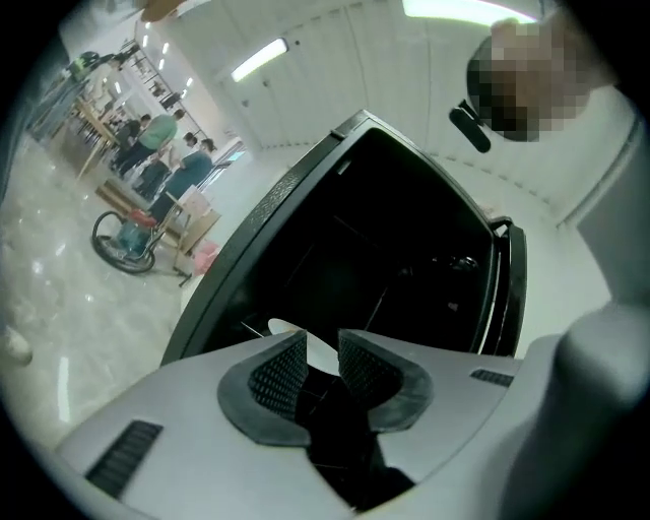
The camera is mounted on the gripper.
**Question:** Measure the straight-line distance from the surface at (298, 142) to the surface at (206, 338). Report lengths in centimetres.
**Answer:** 341.0 centimetres

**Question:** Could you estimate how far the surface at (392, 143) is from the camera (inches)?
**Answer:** 7.7 inches

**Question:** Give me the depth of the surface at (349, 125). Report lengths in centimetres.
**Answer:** 17.4 centimetres

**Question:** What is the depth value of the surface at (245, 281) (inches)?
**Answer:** 5.0 inches

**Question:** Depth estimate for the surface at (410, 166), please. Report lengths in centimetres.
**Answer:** 20.9 centimetres

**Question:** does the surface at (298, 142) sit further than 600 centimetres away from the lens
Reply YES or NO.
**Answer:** NO

